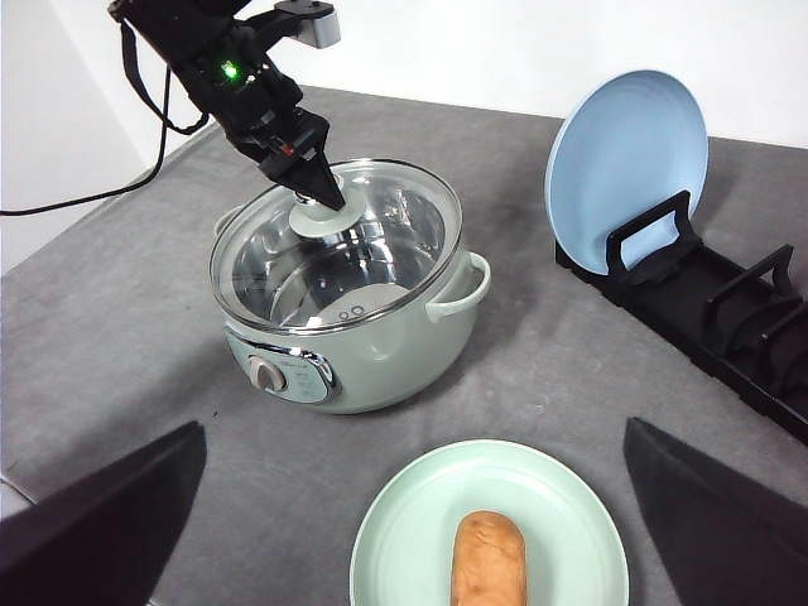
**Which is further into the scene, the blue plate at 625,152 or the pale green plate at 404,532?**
I think the blue plate.

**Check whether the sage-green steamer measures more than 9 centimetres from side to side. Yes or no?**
yes

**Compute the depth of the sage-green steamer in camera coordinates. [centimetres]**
Depth: 48.1 centimetres.

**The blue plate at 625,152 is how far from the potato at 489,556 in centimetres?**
About 41.0 centimetres.

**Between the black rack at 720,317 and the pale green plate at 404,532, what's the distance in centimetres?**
Somewhere around 35.1 centimetres.

